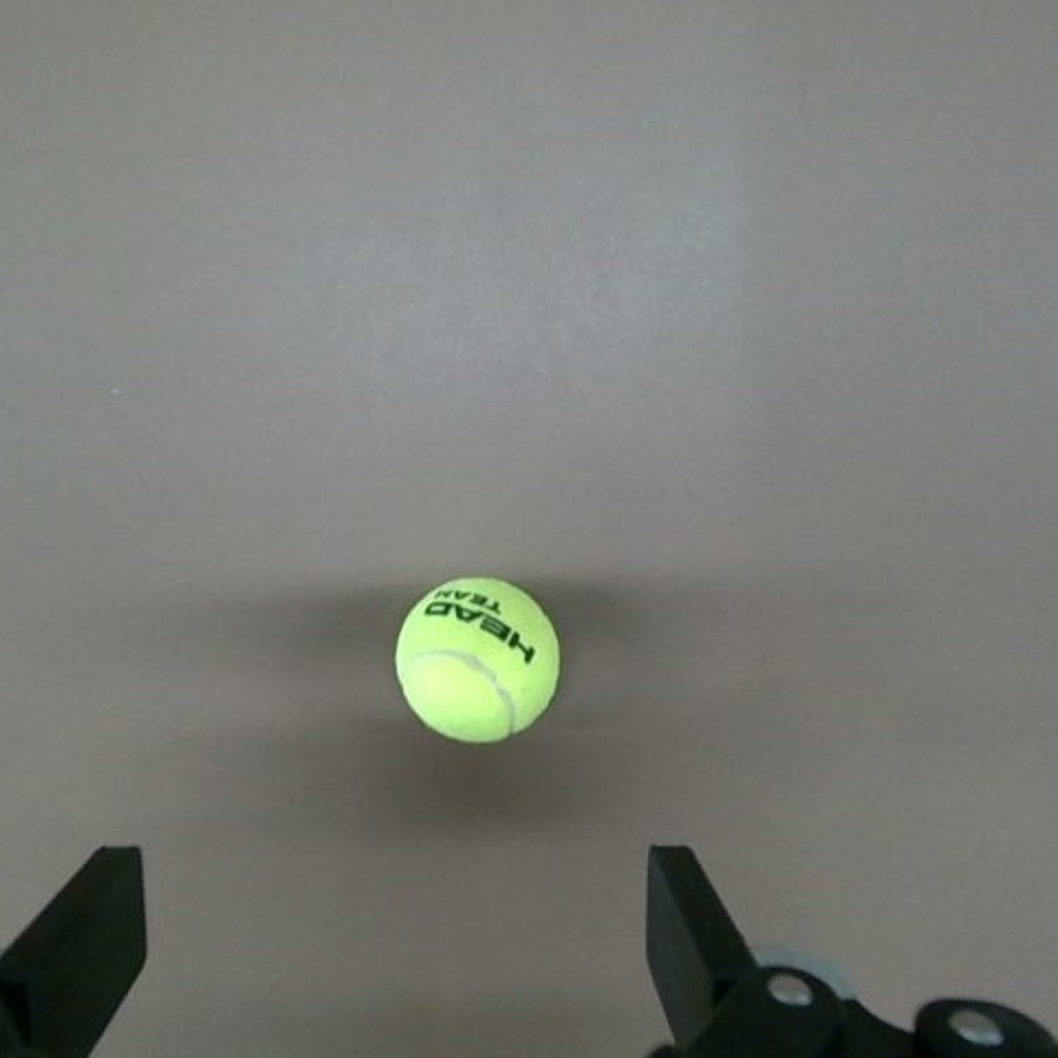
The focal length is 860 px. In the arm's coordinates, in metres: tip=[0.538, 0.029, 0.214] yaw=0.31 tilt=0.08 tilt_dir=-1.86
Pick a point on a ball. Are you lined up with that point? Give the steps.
Ball: pixel (479, 660)
Spot straight below the gripper: (445, 634)
Gap right in the image: about 0.013 m
Gap up in the image: about -0.008 m
Image right, in the arm's axes = (cos(yaw), sin(yaw)) = (cos(0.31), sin(0.31)) = (0.952, 0.305)
Image up, in the arm's axes = (-sin(yaw), cos(yaw)) = (-0.305, 0.952)
Move = gap right * image right + gap up * image up = 0.013 * (0.952, 0.305) + (-0.008) * (-0.305, 0.952) = (0.015, -0.004) m
Target = tip + move = (0.538, 0.029) + (0.015, -0.004) = (0.553, 0.025) m
Distance to move = sqrt(0.015^2 + (-0.004)^2) = 0.016 m
Lined up (within 0.02 m)? 0.016 < 0.02, so yes
